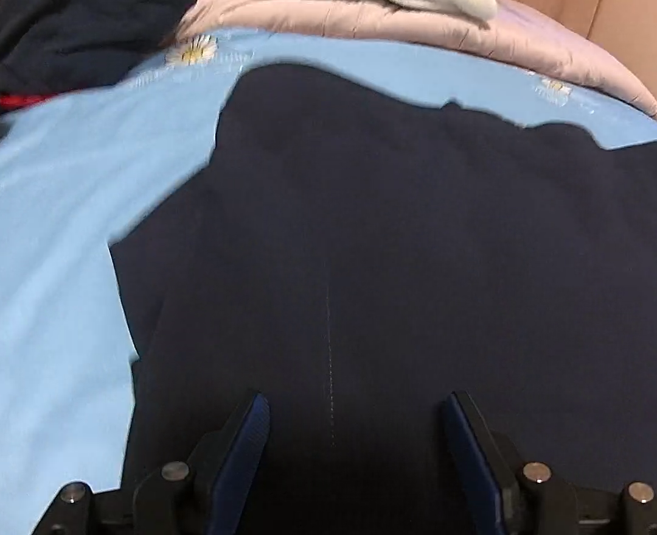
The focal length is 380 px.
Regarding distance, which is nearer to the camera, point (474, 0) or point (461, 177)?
point (461, 177)

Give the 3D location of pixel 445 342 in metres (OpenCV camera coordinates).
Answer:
(0.044, 0.028, 0.133)

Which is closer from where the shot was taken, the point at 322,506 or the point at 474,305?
the point at 322,506

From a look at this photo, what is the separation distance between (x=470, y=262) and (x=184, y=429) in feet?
0.440

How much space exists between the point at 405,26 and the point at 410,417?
0.577 meters

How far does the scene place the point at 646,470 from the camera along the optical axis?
96mm

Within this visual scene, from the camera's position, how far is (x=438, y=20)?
1.590ft

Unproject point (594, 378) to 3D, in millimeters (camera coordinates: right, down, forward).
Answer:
(113, 45, 124)

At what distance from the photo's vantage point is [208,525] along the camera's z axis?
0.059m

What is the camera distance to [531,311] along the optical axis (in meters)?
0.144

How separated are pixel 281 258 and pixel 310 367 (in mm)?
50

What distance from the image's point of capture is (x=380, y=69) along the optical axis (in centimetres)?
38.3

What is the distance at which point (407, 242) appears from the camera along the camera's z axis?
0.165 m

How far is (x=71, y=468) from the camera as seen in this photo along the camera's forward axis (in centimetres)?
9.2

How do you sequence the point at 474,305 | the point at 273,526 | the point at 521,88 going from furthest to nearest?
the point at 521,88 > the point at 474,305 > the point at 273,526

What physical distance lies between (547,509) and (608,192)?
0.767 ft

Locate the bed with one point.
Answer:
(14, 333)

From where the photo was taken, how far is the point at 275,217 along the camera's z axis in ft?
0.559
